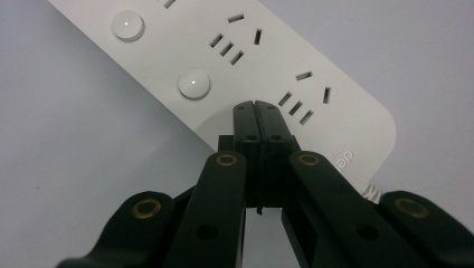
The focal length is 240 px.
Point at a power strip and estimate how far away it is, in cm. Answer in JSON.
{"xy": [240, 66], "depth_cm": 11.5}
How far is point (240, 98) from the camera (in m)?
0.11
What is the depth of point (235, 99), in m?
0.11
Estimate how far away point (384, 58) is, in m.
0.15
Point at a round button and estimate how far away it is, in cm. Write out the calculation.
Position in the image: (195, 84)
Opposite edges: (183, 95), (204, 73)
Size in pixels = √((204 - 183)² + (95 - 73)²) = 30 px
Real size ≈ 1.4 cm
Depth = focal length · real size / size in pixels = 240 · 1.4 / 30 = 11.2 cm
